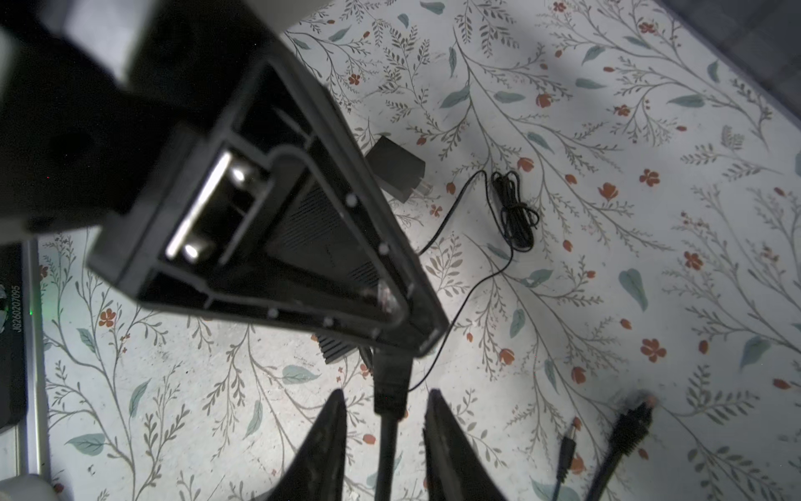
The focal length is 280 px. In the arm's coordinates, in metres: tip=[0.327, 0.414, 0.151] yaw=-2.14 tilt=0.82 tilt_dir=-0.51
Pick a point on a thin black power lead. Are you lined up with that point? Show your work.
Thin black power lead: pixel (515, 226)
Going straight down, the gripper lands at: (383, 404)
Error right in the image ≈ 0.107 m
Error up in the image ≈ 0.110 m
Image right, in the arm's axes = (cos(yaw), sin(yaw)) = (cos(-2.14), sin(-2.14)) = (-0.539, -0.842)
Image up, in the arm's axes = (-sin(yaw), cos(yaw)) = (0.842, -0.539)
Move = error right · image right + error up · image up = 0.107 · (-0.539, -0.842) + 0.110 · (0.842, -0.539) = (0.035, -0.149) m
New position = tip + move = (0.327, 0.414) + (0.035, -0.149) = (0.362, 0.265) m
Length of the move = √(0.035² + (-0.149)²) = 0.153 m
Lined up (within 0.02 m)? 0.153 ≥ 0.02, so no
